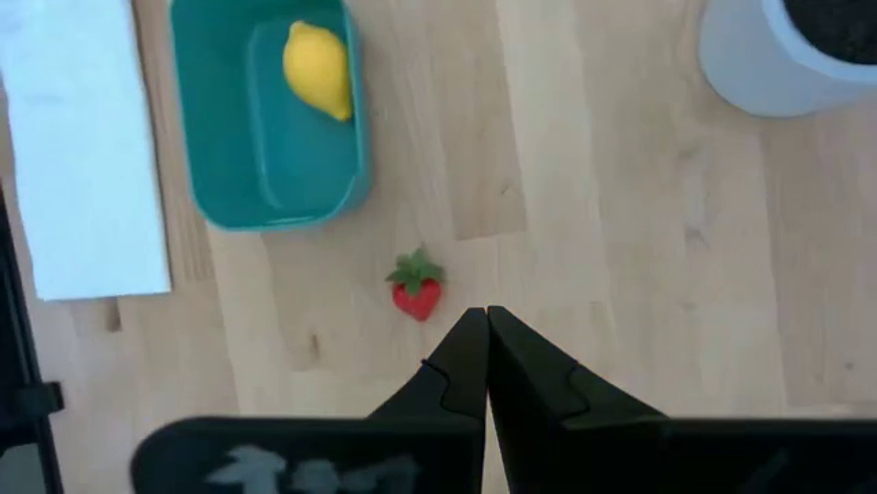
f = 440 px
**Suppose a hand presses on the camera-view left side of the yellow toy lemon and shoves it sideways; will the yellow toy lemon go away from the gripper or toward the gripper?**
toward the gripper

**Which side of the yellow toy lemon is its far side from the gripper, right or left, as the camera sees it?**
left

